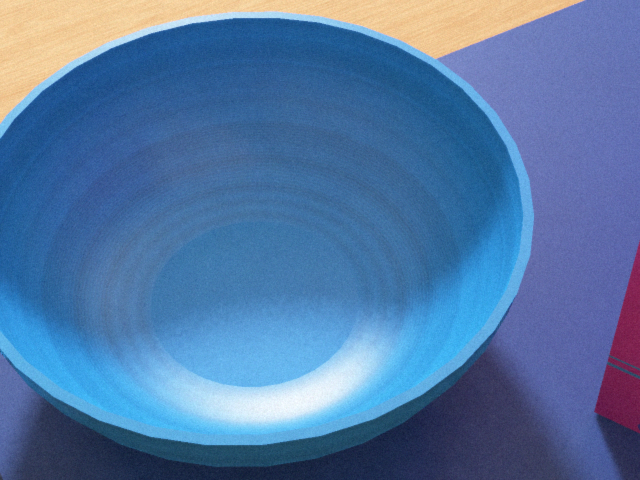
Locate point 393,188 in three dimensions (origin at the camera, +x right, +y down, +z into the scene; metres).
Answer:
(0.024, -0.017, 0.437)

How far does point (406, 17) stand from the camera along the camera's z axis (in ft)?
5.464

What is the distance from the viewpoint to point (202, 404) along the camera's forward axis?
1.299ft

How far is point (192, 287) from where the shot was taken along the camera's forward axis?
0.425 m

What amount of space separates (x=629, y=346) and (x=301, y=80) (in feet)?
0.473

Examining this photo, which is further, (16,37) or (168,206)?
(16,37)

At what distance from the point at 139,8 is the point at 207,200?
1278 mm

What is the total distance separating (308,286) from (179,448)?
9.9cm

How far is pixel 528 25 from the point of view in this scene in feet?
1.669

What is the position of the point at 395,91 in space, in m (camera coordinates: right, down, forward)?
(0.024, -0.048, 0.435)

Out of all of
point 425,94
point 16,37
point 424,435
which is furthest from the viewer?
point 16,37

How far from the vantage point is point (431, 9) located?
5.494 feet

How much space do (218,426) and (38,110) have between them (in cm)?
11.3

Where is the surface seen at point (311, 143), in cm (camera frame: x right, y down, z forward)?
(-0.3, -3.2, 44.9)

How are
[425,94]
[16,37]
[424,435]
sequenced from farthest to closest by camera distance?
[16,37] > [425,94] > [424,435]

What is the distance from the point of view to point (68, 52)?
163.1 centimetres

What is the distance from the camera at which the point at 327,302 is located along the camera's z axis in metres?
0.421

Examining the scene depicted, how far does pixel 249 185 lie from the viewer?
1.475ft

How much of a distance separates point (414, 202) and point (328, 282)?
0.038 meters

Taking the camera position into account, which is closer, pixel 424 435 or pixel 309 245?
pixel 424 435

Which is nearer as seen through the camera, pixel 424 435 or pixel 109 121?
pixel 424 435

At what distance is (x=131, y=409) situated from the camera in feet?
1.265

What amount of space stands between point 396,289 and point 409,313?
1.2 cm
